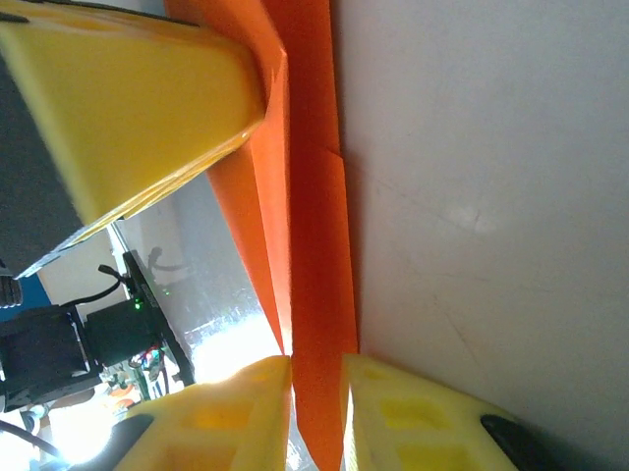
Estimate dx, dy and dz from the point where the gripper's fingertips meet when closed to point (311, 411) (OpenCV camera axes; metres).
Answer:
(-0.002, 0.015, 0.013)

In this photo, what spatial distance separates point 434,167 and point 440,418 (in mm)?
43

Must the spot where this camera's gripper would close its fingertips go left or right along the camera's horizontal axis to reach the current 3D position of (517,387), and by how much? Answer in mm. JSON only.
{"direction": "right", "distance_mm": 31}

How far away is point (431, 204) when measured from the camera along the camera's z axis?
63 millimetres

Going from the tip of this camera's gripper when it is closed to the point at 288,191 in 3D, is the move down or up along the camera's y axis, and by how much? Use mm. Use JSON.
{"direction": "up", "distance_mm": 43}

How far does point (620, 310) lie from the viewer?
0.045 m

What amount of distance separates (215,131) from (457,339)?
2.34 inches

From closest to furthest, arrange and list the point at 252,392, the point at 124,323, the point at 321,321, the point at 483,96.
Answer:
the point at 483,96 < the point at 252,392 < the point at 321,321 < the point at 124,323

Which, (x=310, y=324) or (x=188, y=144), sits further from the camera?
(x=310, y=324)

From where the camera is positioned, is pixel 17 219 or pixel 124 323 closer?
pixel 17 219

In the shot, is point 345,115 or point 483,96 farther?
point 345,115

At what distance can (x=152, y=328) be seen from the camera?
1.357ft

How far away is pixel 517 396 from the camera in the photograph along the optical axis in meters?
0.060

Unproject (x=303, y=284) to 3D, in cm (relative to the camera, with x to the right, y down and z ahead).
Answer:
(-0.2, 1.2, 9.5)

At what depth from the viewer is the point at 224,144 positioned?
0.079 m

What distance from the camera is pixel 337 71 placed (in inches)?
2.82

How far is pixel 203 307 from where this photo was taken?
0.230 m

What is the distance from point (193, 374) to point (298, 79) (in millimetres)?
351

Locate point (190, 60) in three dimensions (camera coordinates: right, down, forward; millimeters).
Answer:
(-22, -32, 70)

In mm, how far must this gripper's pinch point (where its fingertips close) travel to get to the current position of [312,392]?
14

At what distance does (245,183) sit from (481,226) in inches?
3.08

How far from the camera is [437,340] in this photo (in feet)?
0.235

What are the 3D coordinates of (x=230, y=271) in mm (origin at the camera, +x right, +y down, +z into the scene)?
(-35, 15, 165)

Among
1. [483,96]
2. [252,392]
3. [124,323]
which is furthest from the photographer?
[124,323]

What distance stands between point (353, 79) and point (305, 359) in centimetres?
6.9

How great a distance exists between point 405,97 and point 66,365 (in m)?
0.413

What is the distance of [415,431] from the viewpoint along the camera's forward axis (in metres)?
0.060
